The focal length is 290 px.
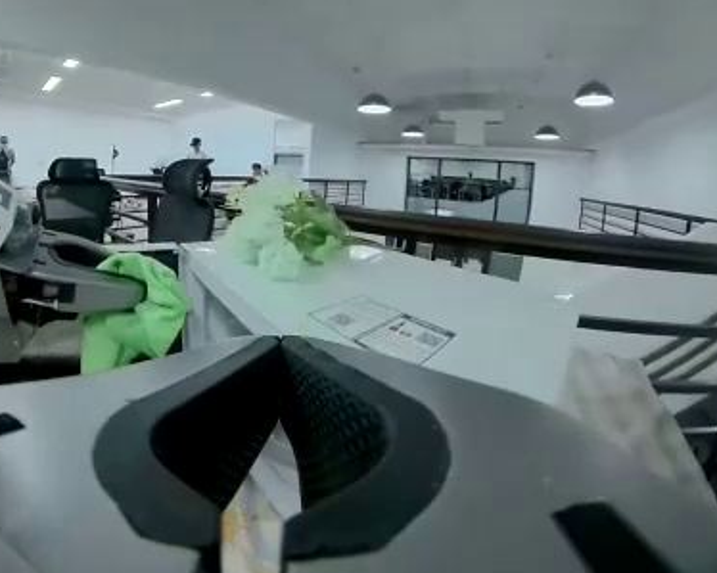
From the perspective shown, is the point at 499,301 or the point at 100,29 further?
the point at 100,29

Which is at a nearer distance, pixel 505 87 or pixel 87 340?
pixel 87 340

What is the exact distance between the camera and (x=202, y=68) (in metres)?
2.540

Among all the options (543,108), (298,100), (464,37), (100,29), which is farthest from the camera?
(543,108)

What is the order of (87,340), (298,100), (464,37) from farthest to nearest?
(298,100)
(464,37)
(87,340)

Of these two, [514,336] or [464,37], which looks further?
[464,37]

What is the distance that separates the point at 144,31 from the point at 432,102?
593.6 cm

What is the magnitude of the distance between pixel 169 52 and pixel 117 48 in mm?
645

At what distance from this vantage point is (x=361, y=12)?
2.824 m

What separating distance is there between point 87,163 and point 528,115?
24.652 feet

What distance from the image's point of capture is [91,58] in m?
1.440

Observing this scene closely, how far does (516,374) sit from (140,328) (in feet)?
0.933

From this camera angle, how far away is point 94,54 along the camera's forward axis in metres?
1.447

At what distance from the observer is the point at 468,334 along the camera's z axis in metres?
0.237

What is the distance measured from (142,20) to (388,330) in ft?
12.356

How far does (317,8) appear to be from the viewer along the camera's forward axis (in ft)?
8.738

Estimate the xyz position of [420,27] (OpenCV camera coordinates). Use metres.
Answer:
(1.162, -3.603, 3.211)

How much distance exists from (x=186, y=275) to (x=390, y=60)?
5.449m

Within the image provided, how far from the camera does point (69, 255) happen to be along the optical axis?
0.188 m

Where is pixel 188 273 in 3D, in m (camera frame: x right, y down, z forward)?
(-0.241, -0.009, 0.375)

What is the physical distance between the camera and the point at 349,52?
12.605ft

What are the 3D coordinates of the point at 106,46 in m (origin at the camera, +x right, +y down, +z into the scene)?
(-2.466, -2.287, 1.490)

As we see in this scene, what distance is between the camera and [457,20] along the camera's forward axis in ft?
9.847
